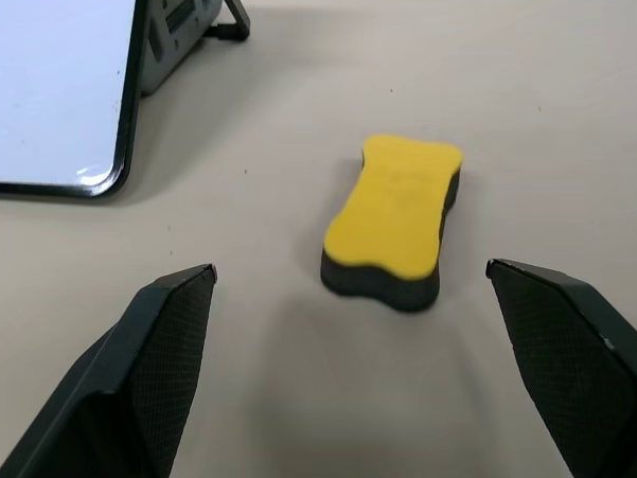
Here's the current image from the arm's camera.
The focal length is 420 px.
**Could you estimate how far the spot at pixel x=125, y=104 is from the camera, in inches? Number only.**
6.4

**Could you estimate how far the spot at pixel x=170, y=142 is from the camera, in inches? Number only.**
7.5

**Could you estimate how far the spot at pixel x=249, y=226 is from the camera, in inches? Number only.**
6.1

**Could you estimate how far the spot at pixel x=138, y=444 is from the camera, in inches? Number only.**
2.4

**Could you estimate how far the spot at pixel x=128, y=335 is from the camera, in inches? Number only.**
2.6

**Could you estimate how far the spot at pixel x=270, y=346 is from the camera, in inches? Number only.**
4.8

